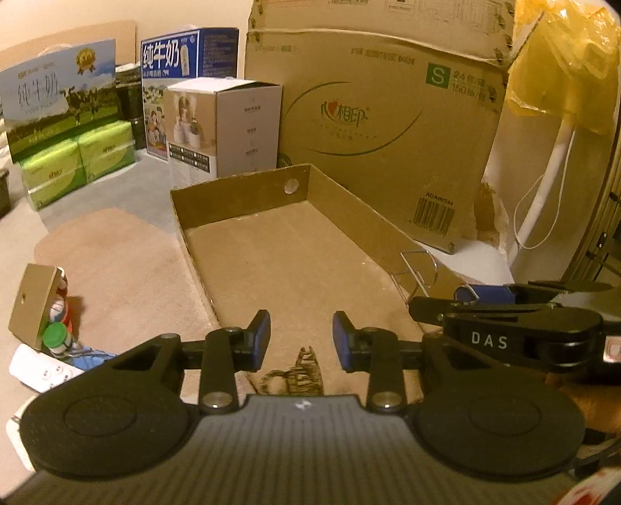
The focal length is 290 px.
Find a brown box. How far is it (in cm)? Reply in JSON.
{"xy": [283, 241], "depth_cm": 37.5}
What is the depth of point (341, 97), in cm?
36.1
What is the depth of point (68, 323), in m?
0.213
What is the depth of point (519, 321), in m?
0.103
